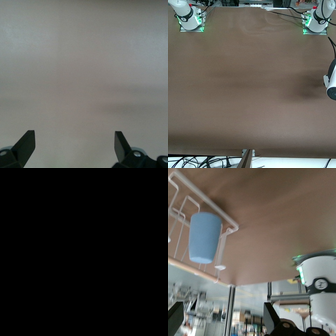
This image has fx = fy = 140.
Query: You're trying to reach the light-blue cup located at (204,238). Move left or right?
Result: Left
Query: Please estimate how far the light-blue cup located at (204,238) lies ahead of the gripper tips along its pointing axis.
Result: Around 15.8 centimeters
